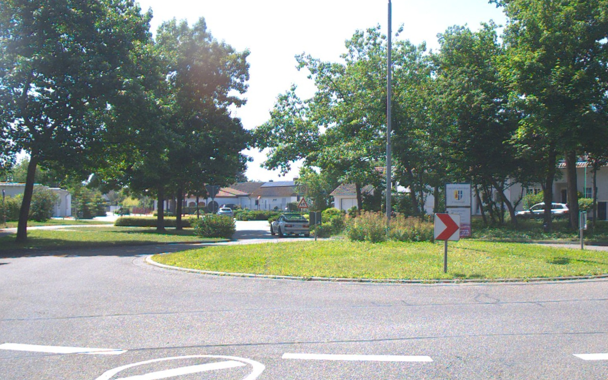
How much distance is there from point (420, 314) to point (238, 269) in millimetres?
6081

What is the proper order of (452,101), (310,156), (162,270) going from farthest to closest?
1. (310,156)
2. (452,101)
3. (162,270)

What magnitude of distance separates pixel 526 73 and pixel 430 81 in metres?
12.6

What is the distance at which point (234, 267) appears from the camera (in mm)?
14695

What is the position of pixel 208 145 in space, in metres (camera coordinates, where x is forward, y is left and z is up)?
(41.60, 5.74, 2.52)

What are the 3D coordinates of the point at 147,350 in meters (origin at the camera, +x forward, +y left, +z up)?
(7.13, 1.61, -1.58)

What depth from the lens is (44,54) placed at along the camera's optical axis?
2494 cm

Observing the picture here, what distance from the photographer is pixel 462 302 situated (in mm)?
10393

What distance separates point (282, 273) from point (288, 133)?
28.1 metres

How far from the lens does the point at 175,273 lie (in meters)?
14.7

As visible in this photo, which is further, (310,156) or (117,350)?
(310,156)

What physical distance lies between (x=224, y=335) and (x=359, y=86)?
29483mm

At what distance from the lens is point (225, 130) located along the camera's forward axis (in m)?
46.7

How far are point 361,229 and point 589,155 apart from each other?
1927cm

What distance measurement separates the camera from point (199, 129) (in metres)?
42.5

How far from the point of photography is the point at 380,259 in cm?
1557

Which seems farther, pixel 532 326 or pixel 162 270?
pixel 162 270

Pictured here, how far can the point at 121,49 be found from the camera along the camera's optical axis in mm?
25090

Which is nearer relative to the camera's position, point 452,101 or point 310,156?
point 452,101

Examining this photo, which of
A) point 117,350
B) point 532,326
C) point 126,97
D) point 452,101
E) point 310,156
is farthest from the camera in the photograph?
point 310,156

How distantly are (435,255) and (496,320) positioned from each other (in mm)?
7391

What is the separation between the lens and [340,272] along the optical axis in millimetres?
13532

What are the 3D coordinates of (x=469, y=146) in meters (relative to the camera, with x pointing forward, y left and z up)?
(38.00, -9.23, 2.33)
